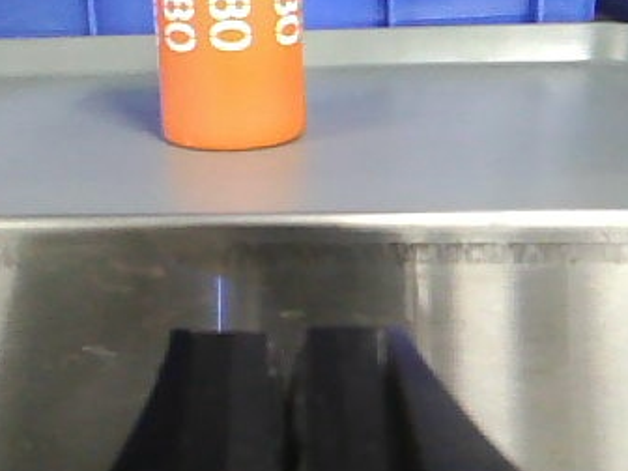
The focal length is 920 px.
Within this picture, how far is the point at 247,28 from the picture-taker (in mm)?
264

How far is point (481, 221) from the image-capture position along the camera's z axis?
179 millimetres

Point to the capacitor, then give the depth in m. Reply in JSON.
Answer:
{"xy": [225, 12], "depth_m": 0.261}

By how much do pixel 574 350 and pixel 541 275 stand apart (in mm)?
20

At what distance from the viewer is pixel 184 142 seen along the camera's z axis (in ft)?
0.924

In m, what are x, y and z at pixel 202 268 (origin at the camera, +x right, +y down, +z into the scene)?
(-0.025, 0.007, 0.211)

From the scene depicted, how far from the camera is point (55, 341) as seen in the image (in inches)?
7.87

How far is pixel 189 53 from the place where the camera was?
10.52 inches

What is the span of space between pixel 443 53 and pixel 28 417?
0.869 ft

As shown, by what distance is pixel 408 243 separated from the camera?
193 mm

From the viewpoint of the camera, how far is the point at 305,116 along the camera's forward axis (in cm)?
29.9

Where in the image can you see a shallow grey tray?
(576, 124)

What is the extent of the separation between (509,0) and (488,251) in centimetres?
25.6

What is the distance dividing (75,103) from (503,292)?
0.692 feet

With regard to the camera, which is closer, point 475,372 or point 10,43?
point 475,372

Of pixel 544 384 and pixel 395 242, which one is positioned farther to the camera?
pixel 544 384

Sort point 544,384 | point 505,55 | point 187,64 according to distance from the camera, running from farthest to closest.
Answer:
point 505,55 → point 187,64 → point 544,384

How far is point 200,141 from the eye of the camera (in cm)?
27.8

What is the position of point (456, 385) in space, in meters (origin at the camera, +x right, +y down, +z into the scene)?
(0.032, 0.034, 0.217)
